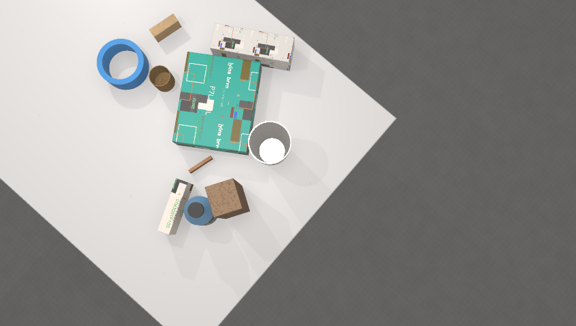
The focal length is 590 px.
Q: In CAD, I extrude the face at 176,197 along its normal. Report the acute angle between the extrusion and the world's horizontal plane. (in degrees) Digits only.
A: 90
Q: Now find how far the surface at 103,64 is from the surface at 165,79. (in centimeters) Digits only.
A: 13.1
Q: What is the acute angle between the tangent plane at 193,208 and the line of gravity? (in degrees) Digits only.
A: 90
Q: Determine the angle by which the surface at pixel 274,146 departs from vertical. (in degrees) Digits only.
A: 90
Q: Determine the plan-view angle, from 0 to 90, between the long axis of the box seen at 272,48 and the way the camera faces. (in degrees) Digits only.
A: 75
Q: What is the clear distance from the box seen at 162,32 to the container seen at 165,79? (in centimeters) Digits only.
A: 6.7
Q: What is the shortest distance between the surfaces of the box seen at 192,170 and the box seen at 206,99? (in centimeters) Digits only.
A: 1.4
